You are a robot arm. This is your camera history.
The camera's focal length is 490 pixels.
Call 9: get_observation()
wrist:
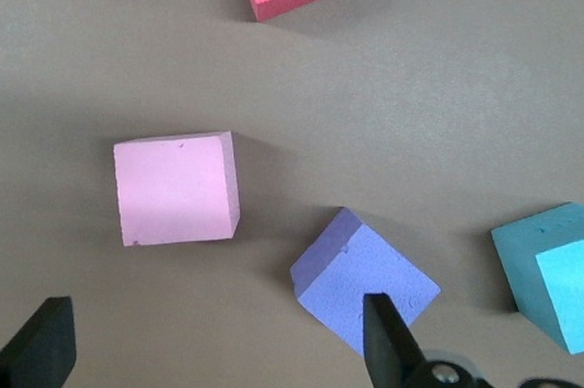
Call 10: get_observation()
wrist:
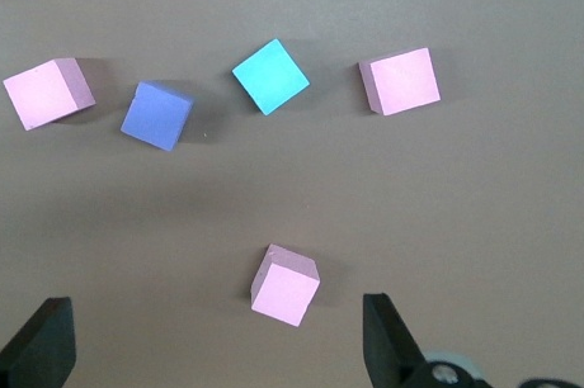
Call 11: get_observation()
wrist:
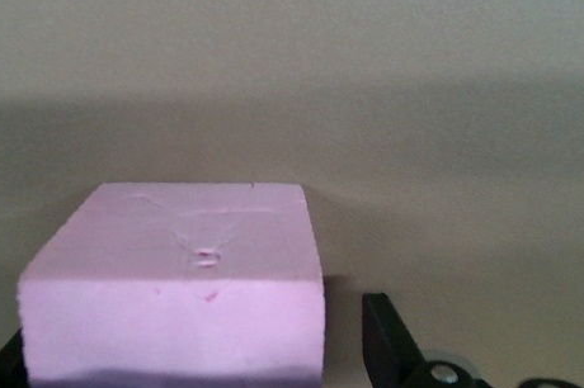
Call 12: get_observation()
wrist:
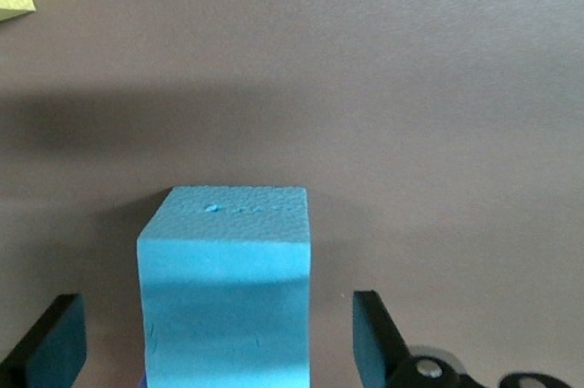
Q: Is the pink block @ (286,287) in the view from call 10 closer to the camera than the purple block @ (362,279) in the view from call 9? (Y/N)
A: N
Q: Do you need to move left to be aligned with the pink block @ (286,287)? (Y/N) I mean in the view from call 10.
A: N
